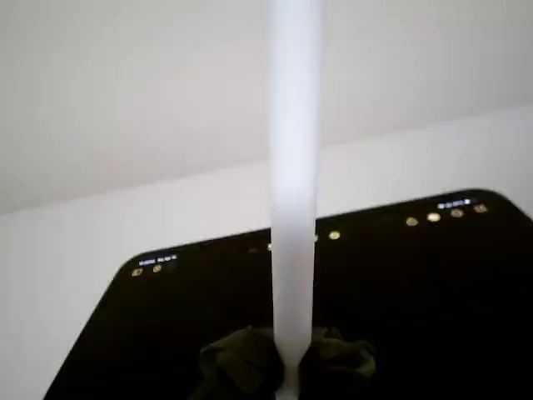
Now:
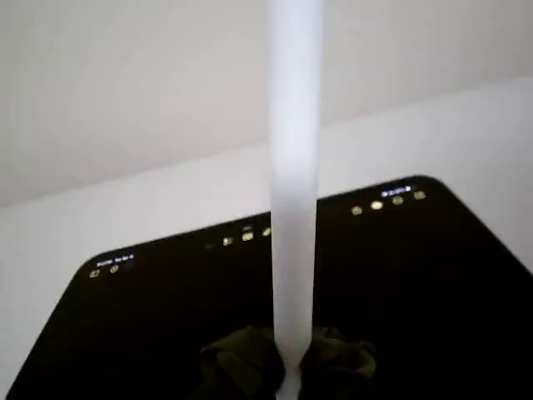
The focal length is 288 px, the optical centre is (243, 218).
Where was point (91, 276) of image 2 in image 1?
[133, 274]
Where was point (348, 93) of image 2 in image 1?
[394, 105]
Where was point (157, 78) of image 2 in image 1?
[203, 88]
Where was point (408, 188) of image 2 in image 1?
[467, 201]
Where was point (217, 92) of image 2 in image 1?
[260, 102]
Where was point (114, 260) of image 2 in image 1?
[157, 260]
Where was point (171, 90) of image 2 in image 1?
[215, 99]
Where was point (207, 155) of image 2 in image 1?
[246, 163]
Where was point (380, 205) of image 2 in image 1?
[437, 217]
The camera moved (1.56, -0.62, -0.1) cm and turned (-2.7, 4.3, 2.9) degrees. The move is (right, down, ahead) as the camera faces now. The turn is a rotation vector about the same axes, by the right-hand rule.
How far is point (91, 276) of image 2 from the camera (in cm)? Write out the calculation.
Same point in image 1: (133, 274)
Lens distortion: small
Without the rotation = (133, 274) rotated by (2.7, -4.3, -2.9) degrees = (111, 268)
Shift in x = 111 − 91 = 20 px
Pixels from centre = 111 − 243 = -132 px
Depth = (focal length × move right − pixels from centre × move ahead) / shift = (288 × 1.56 − (-132) × (-0.1)) / 20 = (449.28 − 13.2) / 20 = 436.08 / 20 = 21.8 cm
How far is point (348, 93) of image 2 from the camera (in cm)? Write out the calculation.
Same point in image 1: (394, 105)
Lens distortion: small
Without the rotation = (394, 105) rotated by (2.7, -4.3, -2.9) degrees = (364, 86)
Shift in x = 364 − 348 = 16 px
Pixels from centre = 364 − 243 = 121 px
Depth = (focal length × move right − pixels from centre × move ahead) / shift = (288 × 1.56 − 121 × (-0.1)) / 16 = (449.28 − (-12.1)) / 16 = 461.38 / 16 = 28.8 cm
